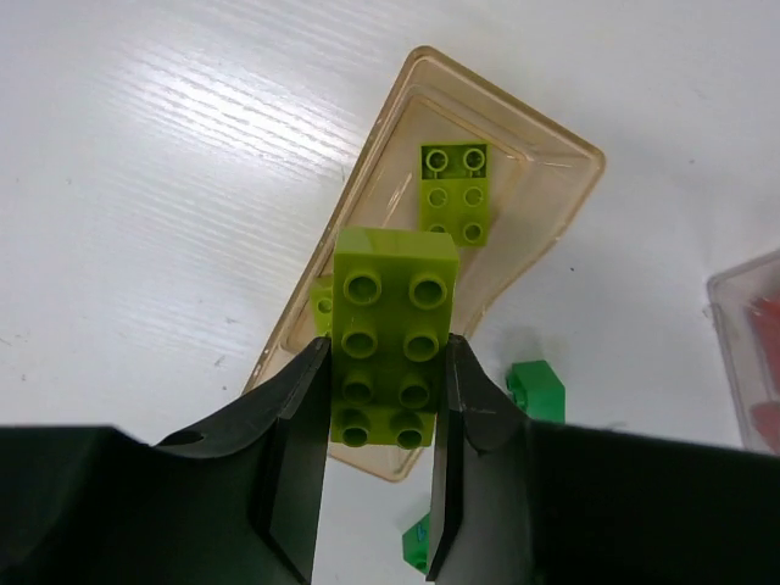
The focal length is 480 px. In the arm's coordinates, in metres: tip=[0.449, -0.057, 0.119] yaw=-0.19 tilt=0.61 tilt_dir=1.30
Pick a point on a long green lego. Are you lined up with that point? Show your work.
Long green lego: pixel (394, 274)
Where the gripper would land, going straight down: (370, 350)
Error right in the image ≈ 0.007 m
Error up in the image ≈ 0.029 m
Image right, in the arm's axes = (cos(yaw), sin(yaw)) = (cos(-0.19), sin(-0.19)) = (0.982, -0.189)
Image up, in the arm's axes = (-sin(yaw), cos(yaw)) = (0.189, 0.982)
Move = error right × image right + error up × image up = 0.007 × (0.982, -0.189) + 0.029 × (0.189, 0.982) = (0.012, 0.027) m
Goal = tip + move = (0.449, -0.057) + (0.012, 0.027) = (0.461, -0.030) m
Length of the move = √(0.012² + 0.027²) = 0.030 m
Lined up (within 0.02 m)? 0.030 ≥ 0.02, so no
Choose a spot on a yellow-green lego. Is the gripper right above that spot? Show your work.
Yellow-green lego: pixel (321, 293)
Where the gripper would land, going straight down: (370, 350)
Error right in the image ≈ -0.023 m
Error up in the image ≈ -0.004 m
Image right, in the arm's axes = (cos(yaw), sin(yaw)) = (cos(-0.19), sin(-0.19)) = (0.982, -0.189)
Image up, in the arm's axes = (-sin(yaw), cos(yaw)) = (0.189, 0.982)
Move = error right × image right + error up × image up = -0.023 × (0.982, -0.189) + (-0.004) × (0.189, 0.982) = (-0.023, 0.000) m
Goal = tip + move = (0.449, -0.057) + (-0.023, 0.000) = (0.426, -0.057) m
Length of the move = √((-0.023)² + 0.000²) = 0.023 m
Lined up (within 0.02 m)? 0.023 ≥ 0.02, so no
